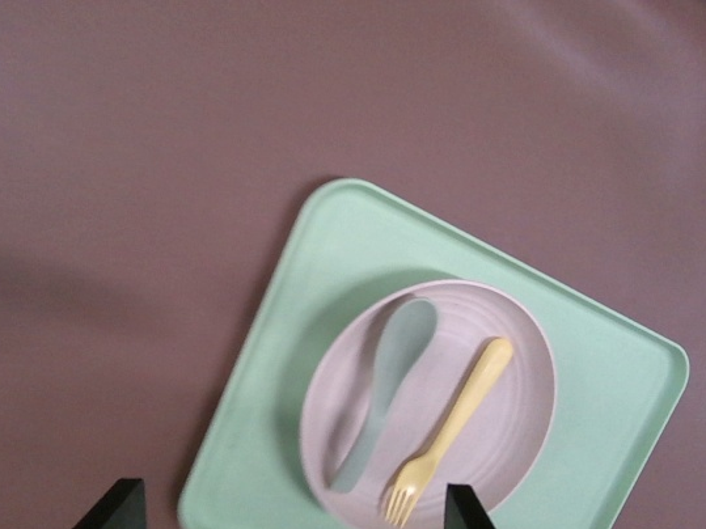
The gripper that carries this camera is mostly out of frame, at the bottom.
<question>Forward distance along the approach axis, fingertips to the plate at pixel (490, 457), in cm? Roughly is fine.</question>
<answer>About 22 cm</answer>
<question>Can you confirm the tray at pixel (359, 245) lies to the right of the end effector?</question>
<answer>Yes</answer>
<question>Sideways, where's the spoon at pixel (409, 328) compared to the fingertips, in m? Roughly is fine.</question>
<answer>Right: 0.06 m</answer>
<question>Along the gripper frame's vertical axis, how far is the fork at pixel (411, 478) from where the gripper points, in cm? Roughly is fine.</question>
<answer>Down: 7 cm</answer>
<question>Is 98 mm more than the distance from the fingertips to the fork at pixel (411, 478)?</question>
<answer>No</answer>
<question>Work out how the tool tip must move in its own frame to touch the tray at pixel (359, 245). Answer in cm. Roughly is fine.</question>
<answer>Right: 3 cm / up: 10 cm / forward: 18 cm</answer>
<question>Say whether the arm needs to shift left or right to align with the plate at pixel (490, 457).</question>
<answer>Right</answer>
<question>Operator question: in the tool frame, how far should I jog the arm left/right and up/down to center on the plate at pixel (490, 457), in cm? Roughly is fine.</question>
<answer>Right: 14 cm / down: 6 cm</answer>
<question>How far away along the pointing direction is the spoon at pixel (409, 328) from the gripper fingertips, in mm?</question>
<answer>About 182 mm</answer>
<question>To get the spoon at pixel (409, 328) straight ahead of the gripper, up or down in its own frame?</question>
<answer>Up</answer>
